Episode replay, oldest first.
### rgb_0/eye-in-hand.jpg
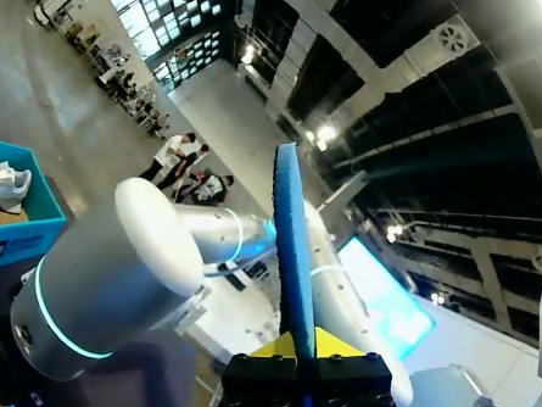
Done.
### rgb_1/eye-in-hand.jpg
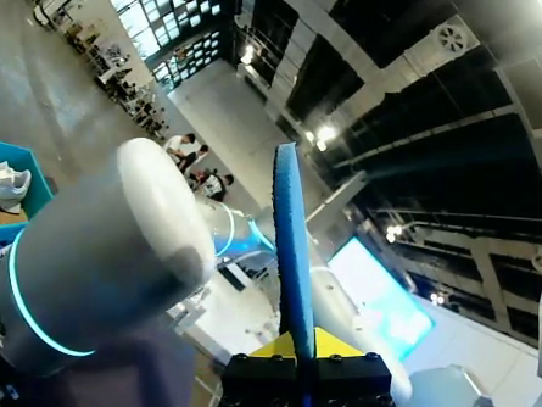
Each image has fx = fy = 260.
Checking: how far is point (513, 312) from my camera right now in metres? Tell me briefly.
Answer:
Approximately 3.39 meters.
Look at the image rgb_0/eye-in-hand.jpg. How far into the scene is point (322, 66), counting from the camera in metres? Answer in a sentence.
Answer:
The camera is 5.22 meters from point (322, 66).
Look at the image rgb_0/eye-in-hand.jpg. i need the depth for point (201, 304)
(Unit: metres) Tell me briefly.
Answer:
1.51 meters, roughly.
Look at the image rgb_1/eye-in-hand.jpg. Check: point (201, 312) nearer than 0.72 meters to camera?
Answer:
Nope.
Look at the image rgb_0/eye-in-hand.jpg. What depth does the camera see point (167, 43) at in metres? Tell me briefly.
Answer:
Looks like 6.29 meters.
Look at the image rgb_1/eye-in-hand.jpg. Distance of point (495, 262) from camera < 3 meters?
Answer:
Nope.
